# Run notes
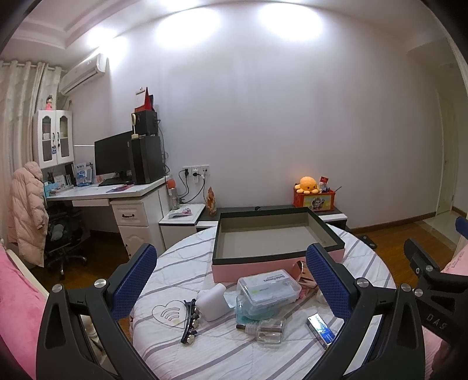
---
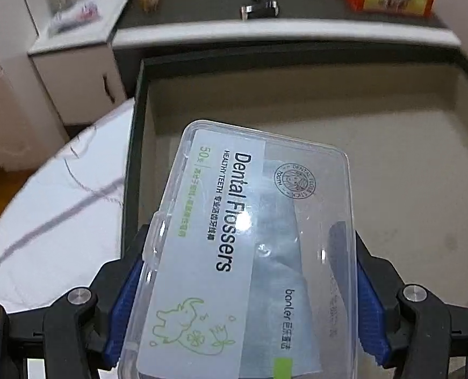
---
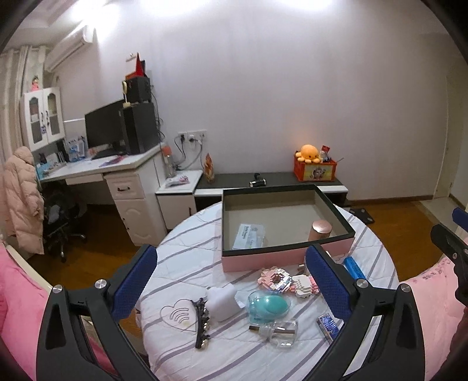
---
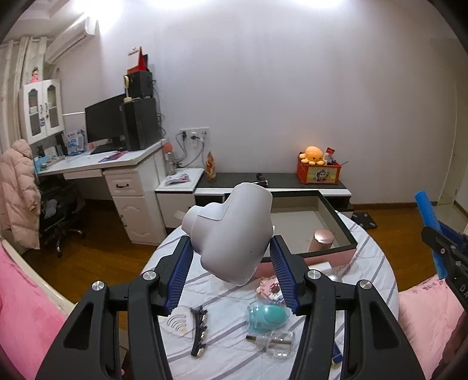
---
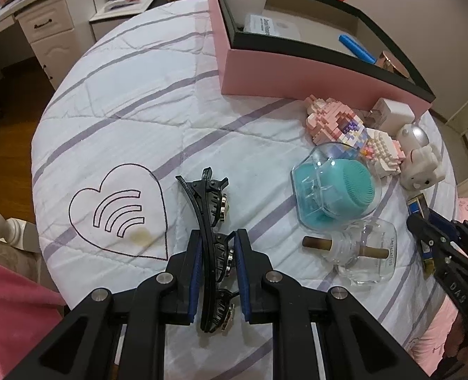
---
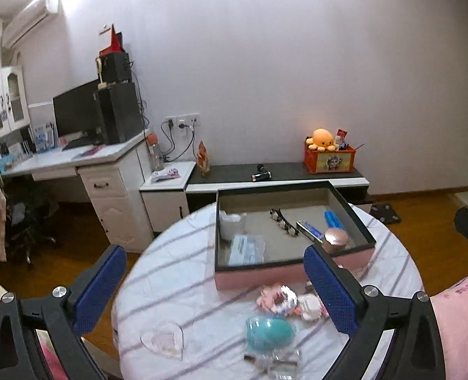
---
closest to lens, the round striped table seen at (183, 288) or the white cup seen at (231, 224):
The round striped table.
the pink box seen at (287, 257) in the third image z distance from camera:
0.32 metres.
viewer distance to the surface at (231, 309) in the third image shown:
0.23 metres.
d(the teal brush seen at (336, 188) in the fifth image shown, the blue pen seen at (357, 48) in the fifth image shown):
0.27 metres.
